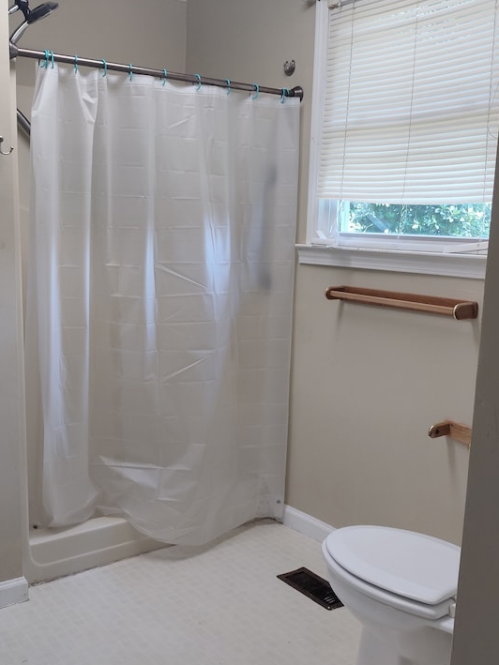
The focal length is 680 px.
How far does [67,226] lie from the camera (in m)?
2.30

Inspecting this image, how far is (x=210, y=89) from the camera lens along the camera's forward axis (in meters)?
2.49

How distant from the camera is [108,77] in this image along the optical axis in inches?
90.3

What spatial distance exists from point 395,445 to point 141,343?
3.22ft

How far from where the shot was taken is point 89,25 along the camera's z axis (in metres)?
2.91

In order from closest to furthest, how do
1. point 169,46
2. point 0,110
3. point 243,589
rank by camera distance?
point 0,110 < point 243,589 < point 169,46

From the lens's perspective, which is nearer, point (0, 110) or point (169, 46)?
point (0, 110)

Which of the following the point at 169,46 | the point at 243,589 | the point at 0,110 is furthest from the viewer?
the point at 169,46

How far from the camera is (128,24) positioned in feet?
9.91

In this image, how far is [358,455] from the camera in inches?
102

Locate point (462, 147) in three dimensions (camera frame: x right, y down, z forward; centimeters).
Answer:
(66, -57, 214)

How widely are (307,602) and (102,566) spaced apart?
0.76m

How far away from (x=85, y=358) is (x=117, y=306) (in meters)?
0.22

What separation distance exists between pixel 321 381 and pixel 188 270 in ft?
2.30

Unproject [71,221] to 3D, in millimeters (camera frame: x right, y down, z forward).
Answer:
(-605, -377, 2304)

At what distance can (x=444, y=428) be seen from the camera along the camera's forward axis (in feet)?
7.26

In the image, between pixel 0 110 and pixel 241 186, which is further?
pixel 241 186

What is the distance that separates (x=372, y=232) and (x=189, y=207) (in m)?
0.68

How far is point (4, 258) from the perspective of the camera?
2110 millimetres

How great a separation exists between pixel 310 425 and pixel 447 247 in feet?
3.14

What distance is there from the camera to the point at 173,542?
258 centimetres

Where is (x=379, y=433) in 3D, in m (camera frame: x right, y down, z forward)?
(0.47, 0.37, 2.51)

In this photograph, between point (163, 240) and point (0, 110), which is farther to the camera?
point (163, 240)
